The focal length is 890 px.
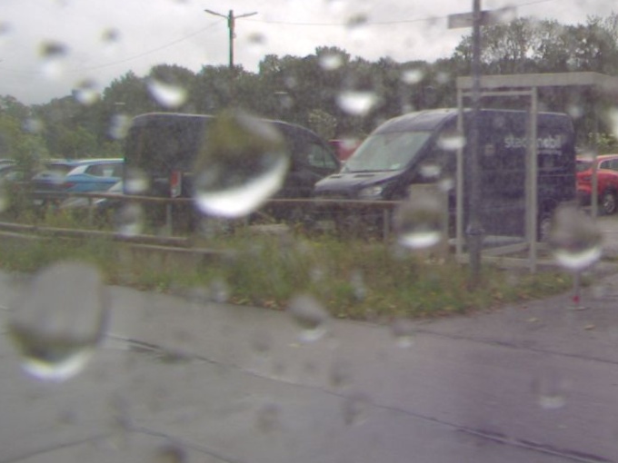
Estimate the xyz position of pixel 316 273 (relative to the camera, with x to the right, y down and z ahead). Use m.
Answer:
(0.10, 0.40, 9.10)

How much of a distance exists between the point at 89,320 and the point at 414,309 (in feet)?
9.23

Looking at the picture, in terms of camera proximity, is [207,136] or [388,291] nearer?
[388,291]

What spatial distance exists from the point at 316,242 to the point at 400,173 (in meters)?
4.69

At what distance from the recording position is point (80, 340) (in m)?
7.35

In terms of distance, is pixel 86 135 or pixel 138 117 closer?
pixel 138 117

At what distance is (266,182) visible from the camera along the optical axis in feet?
62.1

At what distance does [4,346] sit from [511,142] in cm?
1009

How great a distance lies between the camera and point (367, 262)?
9.11 meters

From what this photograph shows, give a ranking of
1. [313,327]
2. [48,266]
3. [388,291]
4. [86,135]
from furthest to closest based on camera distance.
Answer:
[86,135], [48,266], [388,291], [313,327]

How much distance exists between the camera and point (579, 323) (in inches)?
292

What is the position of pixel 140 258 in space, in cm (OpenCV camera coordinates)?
(-194, 29, 1138)

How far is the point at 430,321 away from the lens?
759 cm

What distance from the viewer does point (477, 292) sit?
8775 mm

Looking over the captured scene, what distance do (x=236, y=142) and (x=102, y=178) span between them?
5.81 metres

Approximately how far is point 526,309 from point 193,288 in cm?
345

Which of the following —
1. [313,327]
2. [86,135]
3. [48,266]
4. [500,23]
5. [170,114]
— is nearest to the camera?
[313,327]

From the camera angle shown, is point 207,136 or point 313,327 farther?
point 207,136

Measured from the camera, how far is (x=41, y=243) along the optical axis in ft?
39.8

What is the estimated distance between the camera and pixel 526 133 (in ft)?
43.3

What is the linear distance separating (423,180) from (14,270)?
572 centimetres

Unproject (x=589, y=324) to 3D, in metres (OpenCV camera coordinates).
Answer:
(2.26, 0.74, 7.00)

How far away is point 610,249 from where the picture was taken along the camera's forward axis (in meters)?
15.1
